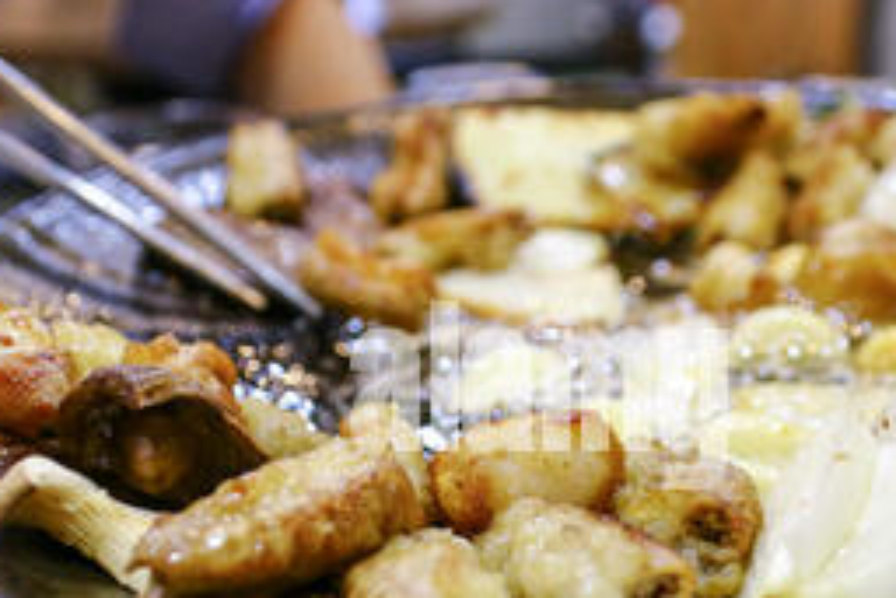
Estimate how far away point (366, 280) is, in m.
0.391
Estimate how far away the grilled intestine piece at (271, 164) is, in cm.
44.7
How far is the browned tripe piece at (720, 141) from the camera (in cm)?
47.0
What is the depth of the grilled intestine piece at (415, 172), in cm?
47.5
